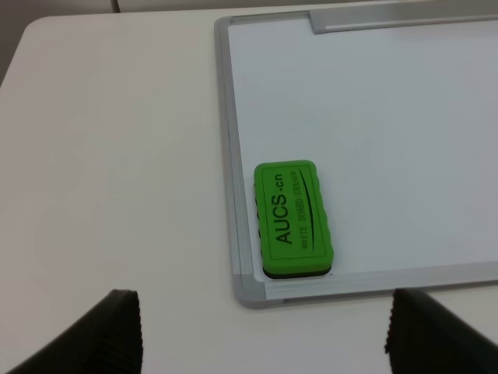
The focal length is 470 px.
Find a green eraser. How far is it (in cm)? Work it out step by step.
Location: (295, 220)
Opposite edges: (258, 222), (326, 215)
Apparent span = √((326 - 258)² + (222 - 215)²) = 68 px
Actual span ≈ 5.9 cm
Distance = focal length × actual span / apparent span = 470 × 5.9 / 68 = 40.8 cm
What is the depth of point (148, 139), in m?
0.492
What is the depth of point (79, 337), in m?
0.094
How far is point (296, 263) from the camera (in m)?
0.378
